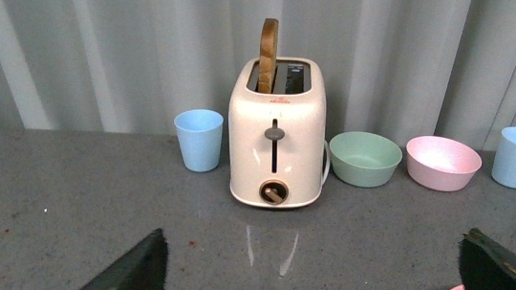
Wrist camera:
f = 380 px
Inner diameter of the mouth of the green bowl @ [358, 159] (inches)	4.6
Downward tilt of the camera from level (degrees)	29
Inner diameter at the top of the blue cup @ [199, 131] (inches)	3.0
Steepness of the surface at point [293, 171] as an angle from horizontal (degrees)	89
